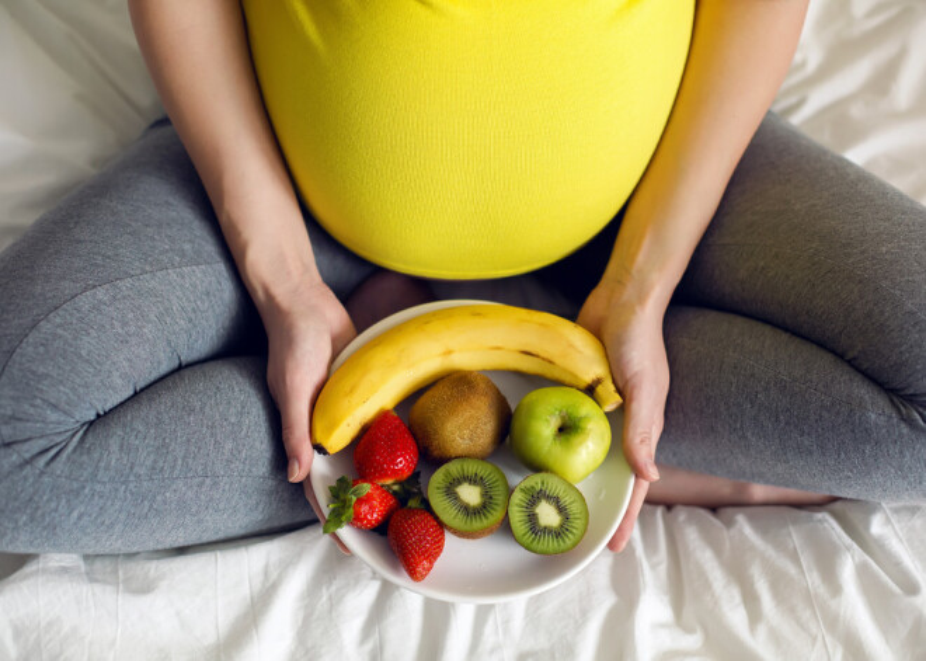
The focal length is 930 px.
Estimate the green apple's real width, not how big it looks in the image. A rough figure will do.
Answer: 7 cm
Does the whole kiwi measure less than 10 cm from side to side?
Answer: yes
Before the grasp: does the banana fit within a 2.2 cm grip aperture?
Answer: no
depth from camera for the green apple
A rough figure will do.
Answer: 62 cm
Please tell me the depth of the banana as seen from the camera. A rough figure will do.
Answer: 66 cm
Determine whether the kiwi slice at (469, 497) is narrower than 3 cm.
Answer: no
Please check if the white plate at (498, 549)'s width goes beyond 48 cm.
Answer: no
